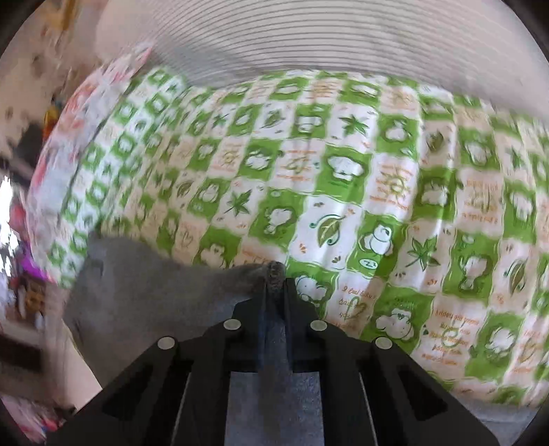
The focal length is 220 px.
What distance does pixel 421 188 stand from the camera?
0.13 meters

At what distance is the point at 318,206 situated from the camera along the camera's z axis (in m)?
0.15

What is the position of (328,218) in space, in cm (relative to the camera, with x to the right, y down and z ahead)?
(3.8, -0.3, 14.8)

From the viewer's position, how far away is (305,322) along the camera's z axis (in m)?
0.08

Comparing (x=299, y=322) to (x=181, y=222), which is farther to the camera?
(x=181, y=222)

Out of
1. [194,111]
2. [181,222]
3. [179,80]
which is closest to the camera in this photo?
[181,222]

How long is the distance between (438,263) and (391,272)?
34 mm

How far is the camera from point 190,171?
0.731ft

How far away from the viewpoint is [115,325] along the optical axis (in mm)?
136

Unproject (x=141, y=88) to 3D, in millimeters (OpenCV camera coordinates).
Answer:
(-237, -243, 273)

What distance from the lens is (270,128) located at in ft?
0.63

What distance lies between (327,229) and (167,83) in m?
0.39

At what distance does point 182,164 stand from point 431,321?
0.28 m

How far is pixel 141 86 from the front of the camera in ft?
0.89

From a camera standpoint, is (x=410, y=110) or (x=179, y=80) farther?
(x=179, y=80)

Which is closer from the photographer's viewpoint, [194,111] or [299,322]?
[299,322]

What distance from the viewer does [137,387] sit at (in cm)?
4.1

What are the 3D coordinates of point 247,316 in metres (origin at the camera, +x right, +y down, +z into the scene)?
(-0.011, 0.040, 0.085)

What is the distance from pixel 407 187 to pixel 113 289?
0.27 meters

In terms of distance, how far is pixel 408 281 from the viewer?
11.4cm

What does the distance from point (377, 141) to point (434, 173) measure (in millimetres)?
53

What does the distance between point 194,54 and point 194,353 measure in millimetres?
451

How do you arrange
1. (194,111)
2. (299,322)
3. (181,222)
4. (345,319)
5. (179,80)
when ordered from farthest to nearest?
(179,80), (194,111), (181,222), (345,319), (299,322)
